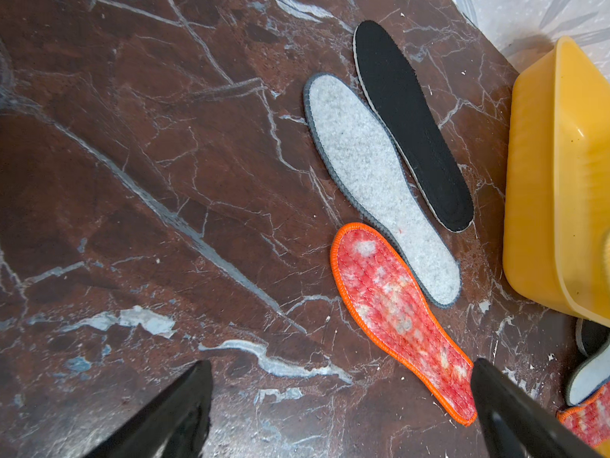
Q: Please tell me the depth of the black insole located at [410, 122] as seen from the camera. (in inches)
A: Roughly 11.3 in.
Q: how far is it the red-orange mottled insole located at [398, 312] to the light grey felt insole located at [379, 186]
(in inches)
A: Roughly 4.6 in.
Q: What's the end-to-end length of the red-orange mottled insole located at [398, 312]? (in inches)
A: Roughly 9.4 in.
